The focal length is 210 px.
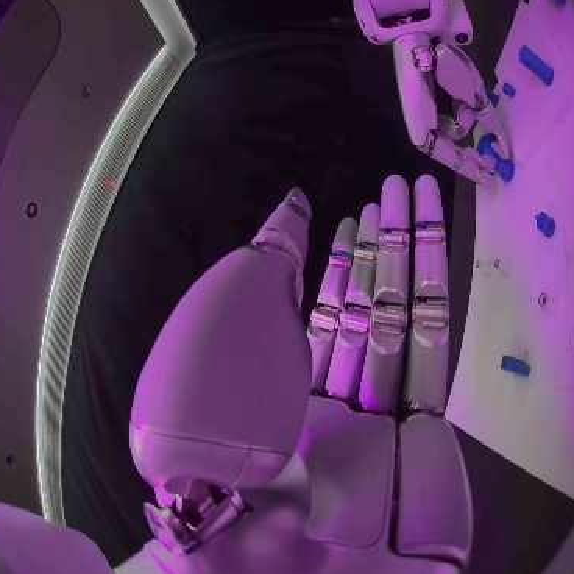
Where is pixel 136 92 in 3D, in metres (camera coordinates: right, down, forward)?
(-0.893, -0.905, 0.855)

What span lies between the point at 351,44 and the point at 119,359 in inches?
55.01

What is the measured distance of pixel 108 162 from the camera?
0.862 m

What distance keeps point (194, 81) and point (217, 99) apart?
1.038 ft

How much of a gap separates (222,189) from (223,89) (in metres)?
0.468

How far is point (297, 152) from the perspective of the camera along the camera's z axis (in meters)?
0.607

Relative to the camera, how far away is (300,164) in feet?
1.961

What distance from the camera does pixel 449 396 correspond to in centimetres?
21.8

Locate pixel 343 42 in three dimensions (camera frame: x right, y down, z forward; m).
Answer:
(0.242, -0.802, 0.634)

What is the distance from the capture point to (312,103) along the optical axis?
0.620 m

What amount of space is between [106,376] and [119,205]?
27.39 inches

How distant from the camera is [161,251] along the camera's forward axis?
2.331ft

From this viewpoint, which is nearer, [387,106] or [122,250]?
[387,106]

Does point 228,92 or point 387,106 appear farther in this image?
point 228,92

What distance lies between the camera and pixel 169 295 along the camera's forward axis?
0.664m

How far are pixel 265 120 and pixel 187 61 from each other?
3.144 ft

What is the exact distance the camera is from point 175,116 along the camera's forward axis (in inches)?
34.11

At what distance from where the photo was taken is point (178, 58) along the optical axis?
0.942m

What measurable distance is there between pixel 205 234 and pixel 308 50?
2.455ft

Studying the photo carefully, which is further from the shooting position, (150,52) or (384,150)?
(150,52)

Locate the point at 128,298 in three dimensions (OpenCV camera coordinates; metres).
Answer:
(-0.642, 0.047, 0.727)
